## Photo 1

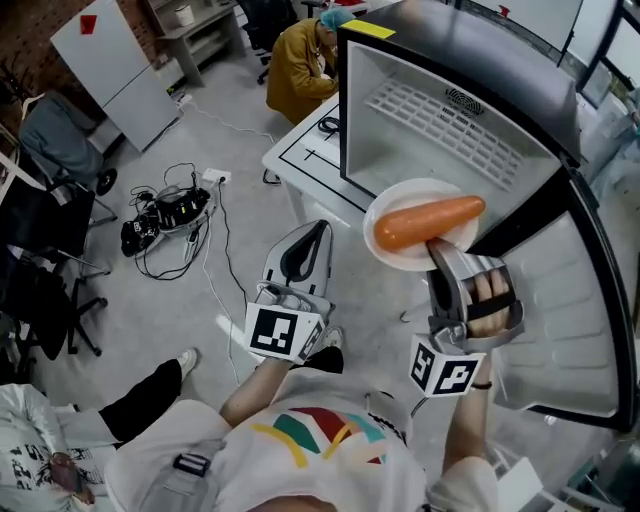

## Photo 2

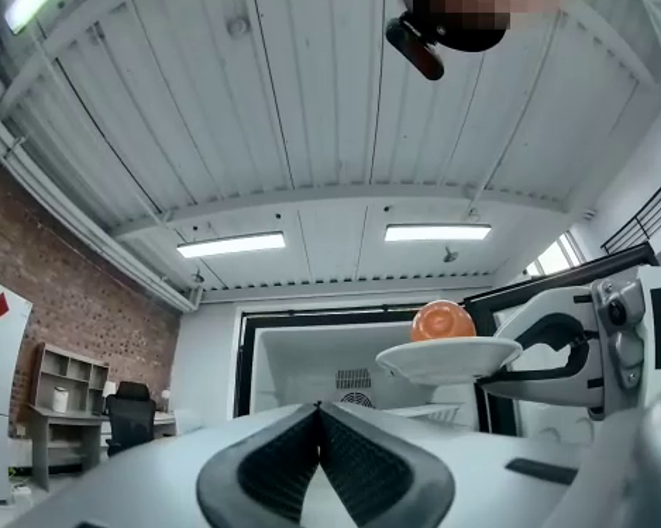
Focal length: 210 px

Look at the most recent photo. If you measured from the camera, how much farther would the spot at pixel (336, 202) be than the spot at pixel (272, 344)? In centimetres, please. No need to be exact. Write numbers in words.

one hundred fifty-five centimetres

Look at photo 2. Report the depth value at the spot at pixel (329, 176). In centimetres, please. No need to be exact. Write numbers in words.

one hundred ninety-four centimetres

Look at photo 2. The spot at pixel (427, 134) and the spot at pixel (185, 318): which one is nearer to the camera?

the spot at pixel (427, 134)

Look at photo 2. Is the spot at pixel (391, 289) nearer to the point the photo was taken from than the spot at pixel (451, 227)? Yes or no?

no

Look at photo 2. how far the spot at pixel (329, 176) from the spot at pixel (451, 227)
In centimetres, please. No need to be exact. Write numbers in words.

one hundred twenty-eight centimetres

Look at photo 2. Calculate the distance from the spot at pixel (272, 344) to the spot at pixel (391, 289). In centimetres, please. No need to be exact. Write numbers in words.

three hundred thirty-two centimetres

